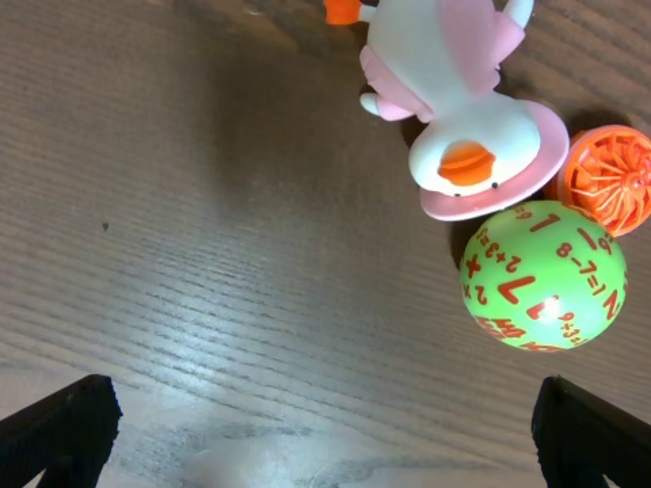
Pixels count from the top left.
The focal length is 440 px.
> To center the gripper on the orange ball at 615,176, go left or right?
right
> Is the separation between the green numbered ball at 543,277 and the tool tip below 200 millimetres?
yes
> Relative to my fingertips, how far to the side is the pink-and-white duck toy at 457,100?
right: 55 millimetres
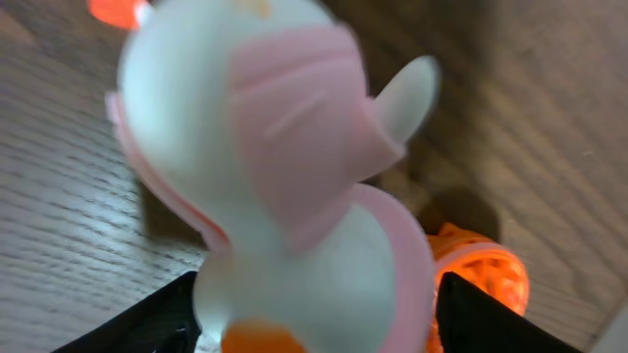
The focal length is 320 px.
> To center the gripper on the orange ball at 476,270, go left or right?
right
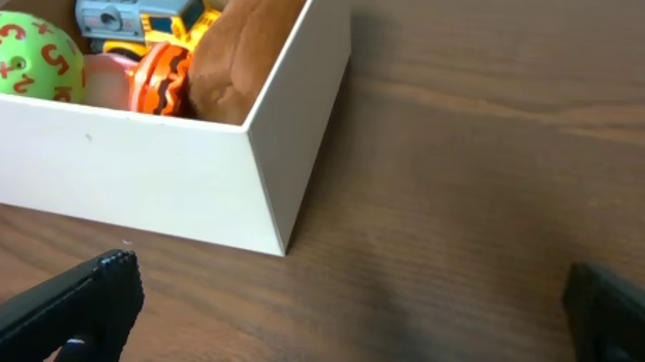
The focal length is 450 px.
> To center the gripper on the container at 159,176, go left or right?
left
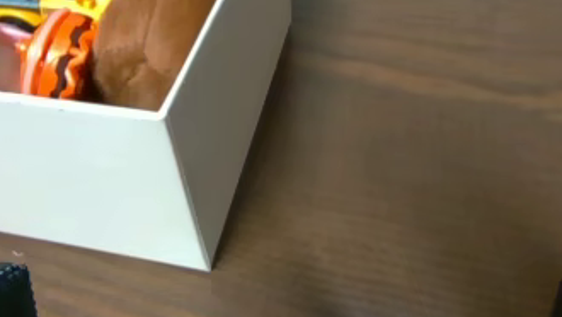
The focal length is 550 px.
> To center the gripper on the container at 5,167, go left or right?
left
